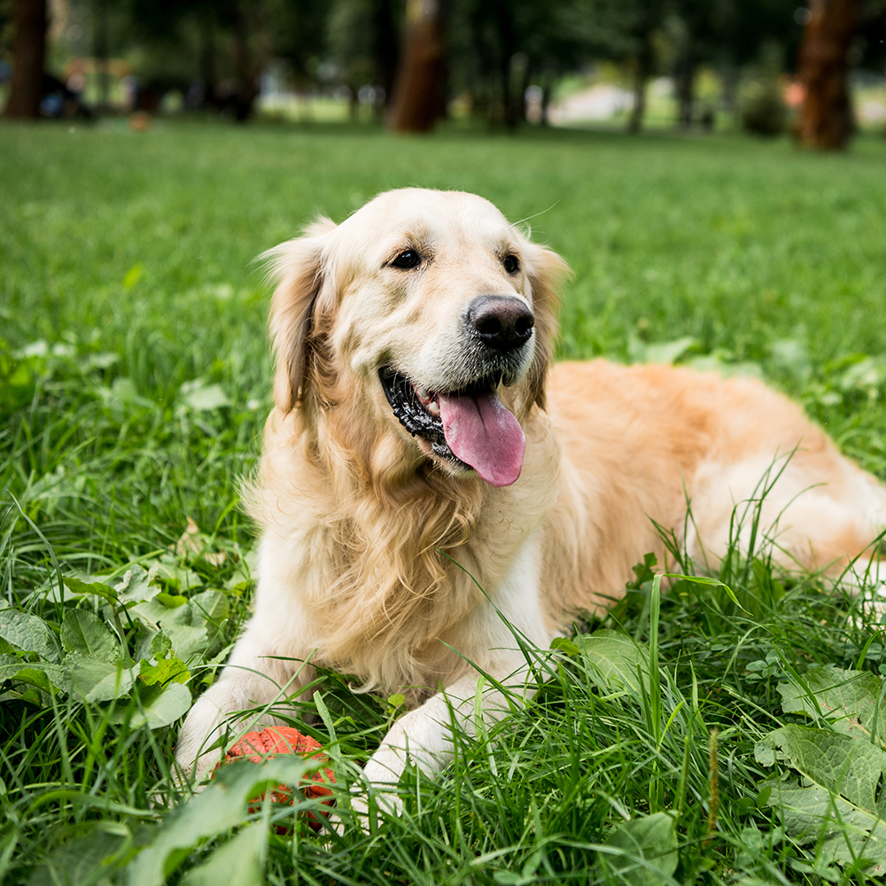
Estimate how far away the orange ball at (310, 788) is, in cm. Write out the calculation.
Opposite edges: (230, 748), (321, 826)
Real size ≈ 6.3 cm
Apparent size = sqrt((321 - 230)^2 + (826 - 748)^2) = 120 px
Focal length ≈ 1230 px
Distance = focal length * real size / apparent size = 1230 * 6.3 / 120 = 64.6 cm
